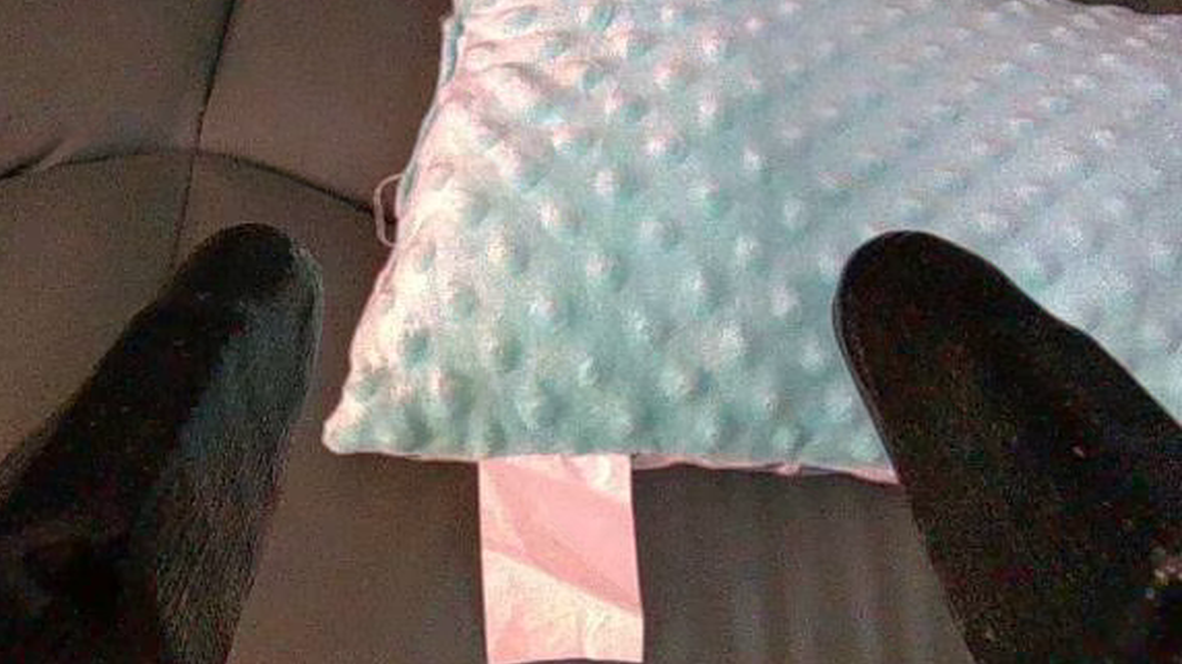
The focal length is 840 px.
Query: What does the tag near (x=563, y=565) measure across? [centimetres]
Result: 4.6cm wide.
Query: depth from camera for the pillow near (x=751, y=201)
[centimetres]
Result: About 24.8cm from the camera.
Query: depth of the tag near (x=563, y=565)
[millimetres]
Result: It's 240mm away.
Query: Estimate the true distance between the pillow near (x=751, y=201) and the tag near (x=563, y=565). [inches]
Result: That's roughly 4.7in.
